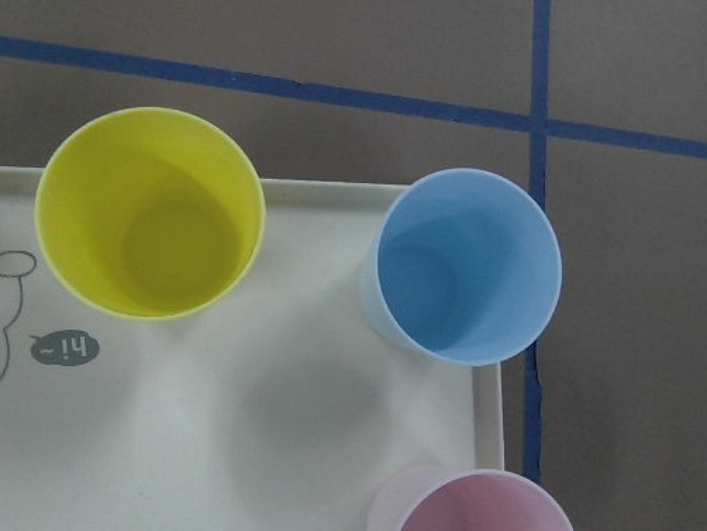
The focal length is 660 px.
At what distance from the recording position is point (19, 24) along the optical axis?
31.9cm

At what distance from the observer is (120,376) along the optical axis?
0.301 m

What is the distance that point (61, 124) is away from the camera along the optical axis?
0.315 metres

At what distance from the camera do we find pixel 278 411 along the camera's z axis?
12.20 inches

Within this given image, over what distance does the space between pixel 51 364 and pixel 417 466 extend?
0.175 metres

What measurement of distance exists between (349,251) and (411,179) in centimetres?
5.2

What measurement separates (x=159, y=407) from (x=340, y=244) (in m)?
0.114

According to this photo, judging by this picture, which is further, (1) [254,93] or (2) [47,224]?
(1) [254,93]

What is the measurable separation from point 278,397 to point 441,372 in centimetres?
8.2

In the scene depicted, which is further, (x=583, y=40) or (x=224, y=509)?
(x=583, y=40)

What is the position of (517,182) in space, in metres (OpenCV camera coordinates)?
(0.089, -0.045, 0.352)

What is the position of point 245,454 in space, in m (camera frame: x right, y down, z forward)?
(-0.050, 0.087, 0.304)

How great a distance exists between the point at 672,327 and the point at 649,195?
7.5 cm

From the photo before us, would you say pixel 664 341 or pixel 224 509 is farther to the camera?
pixel 664 341

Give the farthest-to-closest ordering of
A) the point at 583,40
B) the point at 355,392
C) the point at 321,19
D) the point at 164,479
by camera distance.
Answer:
the point at 583,40, the point at 321,19, the point at 355,392, the point at 164,479

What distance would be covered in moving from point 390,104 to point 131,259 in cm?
15.2

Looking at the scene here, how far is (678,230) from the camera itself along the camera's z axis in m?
0.364

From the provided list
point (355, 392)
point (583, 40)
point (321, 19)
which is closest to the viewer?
point (355, 392)

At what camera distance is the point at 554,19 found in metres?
0.372

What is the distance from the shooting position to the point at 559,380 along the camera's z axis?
0.338m

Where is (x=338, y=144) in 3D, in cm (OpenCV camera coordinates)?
(-0.7, -6.2, 33.8)

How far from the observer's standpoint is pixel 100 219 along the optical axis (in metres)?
0.276

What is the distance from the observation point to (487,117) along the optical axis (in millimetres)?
355
